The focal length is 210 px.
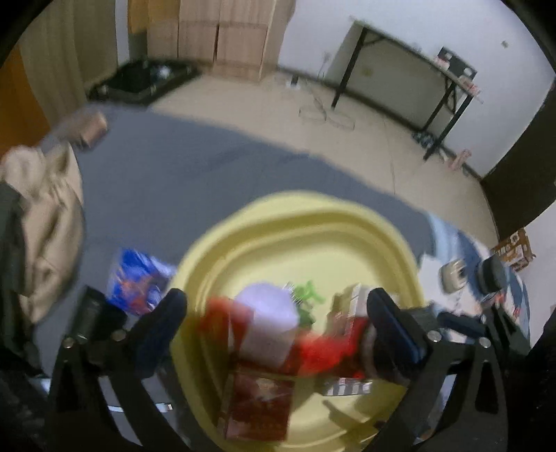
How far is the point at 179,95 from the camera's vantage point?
1.052 m

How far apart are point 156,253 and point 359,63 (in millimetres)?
1886

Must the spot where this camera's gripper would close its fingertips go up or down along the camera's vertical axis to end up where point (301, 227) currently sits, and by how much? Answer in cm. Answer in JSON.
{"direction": "up", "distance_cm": 3.7}

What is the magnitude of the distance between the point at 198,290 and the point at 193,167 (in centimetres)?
14.7

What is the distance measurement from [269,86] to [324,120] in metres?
0.481

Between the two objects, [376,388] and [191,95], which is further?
[191,95]

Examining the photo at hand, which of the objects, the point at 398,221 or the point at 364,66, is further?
the point at 364,66

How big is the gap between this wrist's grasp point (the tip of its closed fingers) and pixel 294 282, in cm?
8.5

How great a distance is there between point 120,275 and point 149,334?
12.1 centimetres

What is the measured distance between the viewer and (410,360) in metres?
0.060

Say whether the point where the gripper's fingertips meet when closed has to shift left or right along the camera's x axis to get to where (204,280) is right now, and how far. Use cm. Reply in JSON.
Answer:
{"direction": "left", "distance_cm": 6.1}

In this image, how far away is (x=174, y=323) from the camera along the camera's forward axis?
85mm

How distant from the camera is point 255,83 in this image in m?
1.280

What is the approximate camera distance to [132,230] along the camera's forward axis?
0.608ft

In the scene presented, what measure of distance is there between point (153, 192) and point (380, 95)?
6.254 ft

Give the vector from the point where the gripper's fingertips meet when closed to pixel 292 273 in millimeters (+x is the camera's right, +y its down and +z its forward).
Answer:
(16, 10, 85)

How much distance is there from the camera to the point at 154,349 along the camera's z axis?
0.066m

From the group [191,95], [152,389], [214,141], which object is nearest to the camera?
[152,389]

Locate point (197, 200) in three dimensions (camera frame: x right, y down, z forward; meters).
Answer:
(-0.087, -0.032, 0.223)

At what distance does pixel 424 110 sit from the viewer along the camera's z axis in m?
1.338

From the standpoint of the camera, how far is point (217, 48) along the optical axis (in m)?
1.039

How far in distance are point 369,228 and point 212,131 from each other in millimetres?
234

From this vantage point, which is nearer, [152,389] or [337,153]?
[152,389]

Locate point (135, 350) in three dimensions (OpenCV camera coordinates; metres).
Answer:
(-0.051, 0.044, 0.056)

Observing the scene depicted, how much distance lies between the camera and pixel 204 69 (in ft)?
3.893

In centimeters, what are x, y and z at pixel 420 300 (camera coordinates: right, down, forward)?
(16.1, 8.0, 19.5)

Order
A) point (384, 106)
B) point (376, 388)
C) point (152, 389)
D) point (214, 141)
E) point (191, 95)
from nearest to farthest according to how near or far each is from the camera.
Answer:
point (152, 389) → point (376, 388) → point (214, 141) → point (191, 95) → point (384, 106)
